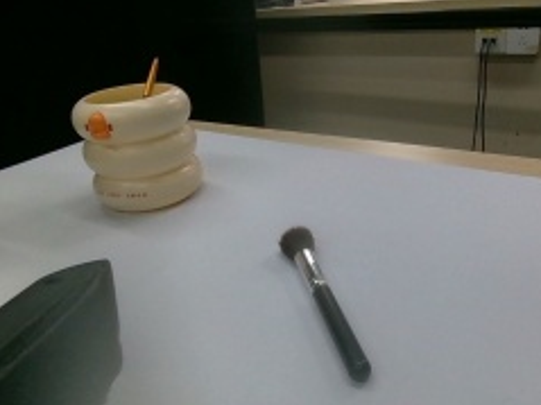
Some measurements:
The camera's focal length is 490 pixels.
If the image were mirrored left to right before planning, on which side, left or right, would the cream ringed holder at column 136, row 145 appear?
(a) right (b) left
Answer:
(a)
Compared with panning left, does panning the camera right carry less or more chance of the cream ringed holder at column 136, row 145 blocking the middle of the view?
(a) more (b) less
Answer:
(b)
